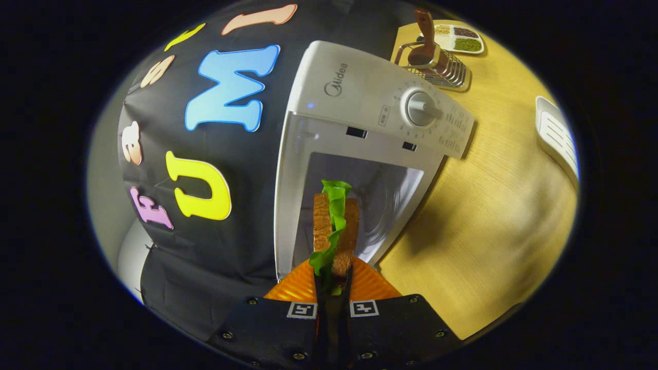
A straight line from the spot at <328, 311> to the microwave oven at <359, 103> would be 6.4 inches long.
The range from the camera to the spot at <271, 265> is 27.3 inches.
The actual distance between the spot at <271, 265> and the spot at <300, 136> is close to 30.8 inches.
